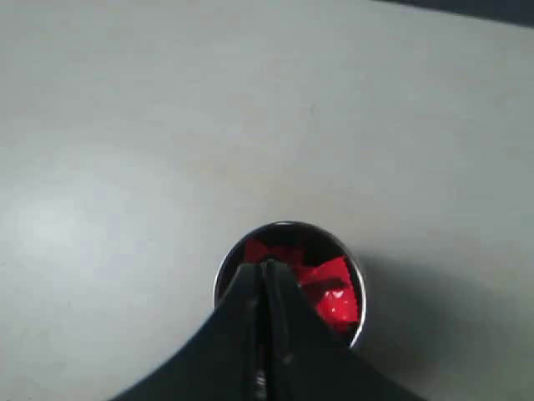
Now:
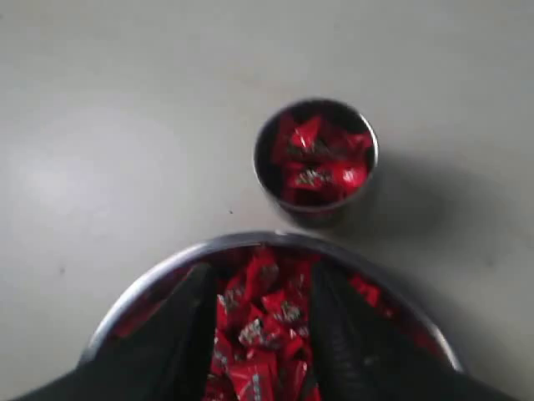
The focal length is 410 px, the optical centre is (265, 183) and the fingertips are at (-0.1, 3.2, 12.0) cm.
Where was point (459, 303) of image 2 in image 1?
out of view
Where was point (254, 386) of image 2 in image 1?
out of view
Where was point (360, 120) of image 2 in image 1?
[336, 246]
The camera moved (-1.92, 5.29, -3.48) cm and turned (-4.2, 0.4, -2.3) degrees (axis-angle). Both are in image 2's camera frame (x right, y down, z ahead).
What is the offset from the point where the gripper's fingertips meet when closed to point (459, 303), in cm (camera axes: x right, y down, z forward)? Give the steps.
Match in image 1: out of view, so can't triangulate
Estimated depth ≈ 25.0 cm
Right of the camera ≈ 11.7 cm
Down from the camera ≈ 7.2 cm
Offset = (right, down, depth) − fingertips = (11.7, 7.2, 25.0) − (-0.1, 3.2, 12.0) = (11.8, 4.0, 13.0) cm
Between the fingers? no
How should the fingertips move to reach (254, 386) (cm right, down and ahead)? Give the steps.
Match in image 1: out of view, so can't triangulate
Estimated depth ≈ 23.8 cm
Right of the camera = (x − centre x) × depth / focal length = (254 − 265) × 23.8 / 410 = -0.6 cm
Down from the camera = (y − centre y) × depth / focal length = (386 − 183) × 23.8 / 410 = 11.8 cm
Offset = (right, down, depth) − fingertips = (-0.6, 11.8, 23.8) − (-0.1, 3.2, 12.0) = (-0.5, 8.6, 11.8) cm
Between the fingers? no
